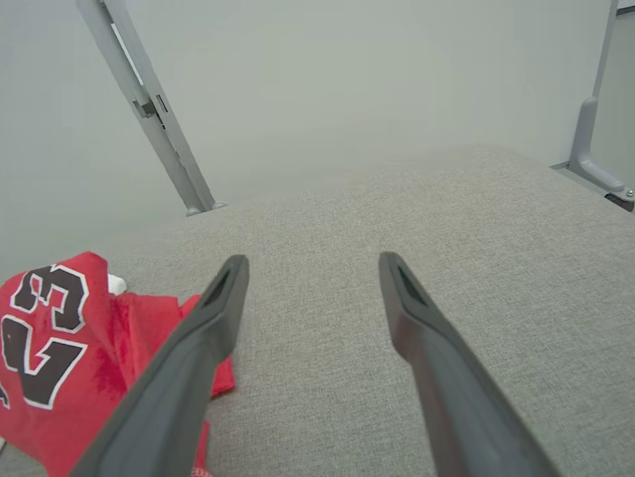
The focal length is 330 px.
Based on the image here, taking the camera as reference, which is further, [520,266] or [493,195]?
[493,195]

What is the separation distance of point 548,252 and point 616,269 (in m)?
0.047

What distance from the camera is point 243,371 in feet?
0.794

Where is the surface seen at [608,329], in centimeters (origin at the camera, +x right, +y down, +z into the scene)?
(19.5, 6.1, 22.2)

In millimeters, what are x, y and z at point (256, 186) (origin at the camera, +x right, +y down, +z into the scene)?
(-149, -127, 793)

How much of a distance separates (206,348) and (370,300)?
0.691 feet

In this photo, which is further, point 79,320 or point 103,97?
point 103,97

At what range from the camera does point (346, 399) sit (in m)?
0.215

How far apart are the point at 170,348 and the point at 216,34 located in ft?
2.279

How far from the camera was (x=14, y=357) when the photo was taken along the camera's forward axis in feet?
0.672

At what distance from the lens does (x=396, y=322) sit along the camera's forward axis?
8.8 cm

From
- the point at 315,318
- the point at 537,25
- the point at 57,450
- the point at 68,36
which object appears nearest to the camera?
the point at 57,450

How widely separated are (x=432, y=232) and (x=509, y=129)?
0.660 m

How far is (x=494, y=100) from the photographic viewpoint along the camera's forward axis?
0.767 meters

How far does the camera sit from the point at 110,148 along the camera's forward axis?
2.300 feet

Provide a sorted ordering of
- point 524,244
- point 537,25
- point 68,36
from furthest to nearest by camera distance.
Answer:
point 537,25 > point 68,36 > point 524,244

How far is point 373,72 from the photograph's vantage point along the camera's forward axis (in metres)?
0.691

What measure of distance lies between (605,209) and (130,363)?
42.6 cm

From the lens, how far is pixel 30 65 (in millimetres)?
588

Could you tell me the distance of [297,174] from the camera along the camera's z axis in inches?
31.23

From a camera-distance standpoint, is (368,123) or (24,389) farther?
(368,123)

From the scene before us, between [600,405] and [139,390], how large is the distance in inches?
9.59

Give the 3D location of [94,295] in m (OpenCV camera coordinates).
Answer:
(-0.146, 0.037, 0.207)
